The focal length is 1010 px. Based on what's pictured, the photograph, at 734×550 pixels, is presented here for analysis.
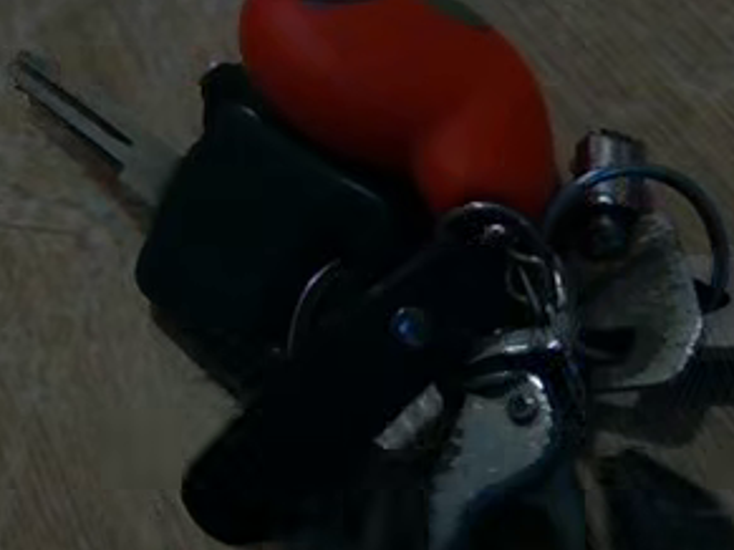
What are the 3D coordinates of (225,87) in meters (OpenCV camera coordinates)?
(-0.017, -0.023, 0.130)

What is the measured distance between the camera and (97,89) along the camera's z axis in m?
0.159

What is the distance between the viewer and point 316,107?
0.390 feet

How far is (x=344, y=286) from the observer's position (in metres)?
0.120

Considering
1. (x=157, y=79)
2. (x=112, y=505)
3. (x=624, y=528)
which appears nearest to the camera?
(x=624, y=528)

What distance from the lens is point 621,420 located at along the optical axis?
116mm

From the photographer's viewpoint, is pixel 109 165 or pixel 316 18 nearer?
pixel 316 18

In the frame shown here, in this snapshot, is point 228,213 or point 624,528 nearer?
point 624,528

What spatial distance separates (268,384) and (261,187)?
28 millimetres

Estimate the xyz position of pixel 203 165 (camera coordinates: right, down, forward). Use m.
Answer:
(-0.020, -0.013, 0.127)

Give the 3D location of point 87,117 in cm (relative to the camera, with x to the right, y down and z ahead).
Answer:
(-4.1, -2.3, 15.2)

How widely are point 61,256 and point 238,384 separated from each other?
0.036m

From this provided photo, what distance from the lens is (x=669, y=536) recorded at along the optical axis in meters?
0.087

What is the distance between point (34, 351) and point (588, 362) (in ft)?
0.241

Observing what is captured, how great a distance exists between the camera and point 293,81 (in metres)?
0.119

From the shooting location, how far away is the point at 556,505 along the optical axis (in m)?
0.102

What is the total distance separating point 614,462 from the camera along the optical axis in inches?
4.04

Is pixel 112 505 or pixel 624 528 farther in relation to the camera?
pixel 112 505

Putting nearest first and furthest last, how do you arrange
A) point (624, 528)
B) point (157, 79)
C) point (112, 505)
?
1. point (624, 528)
2. point (112, 505)
3. point (157, 79)

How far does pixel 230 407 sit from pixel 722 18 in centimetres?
9.1

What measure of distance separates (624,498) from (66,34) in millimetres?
122

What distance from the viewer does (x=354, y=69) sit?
0.117 m

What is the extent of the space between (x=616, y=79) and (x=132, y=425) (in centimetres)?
8.3
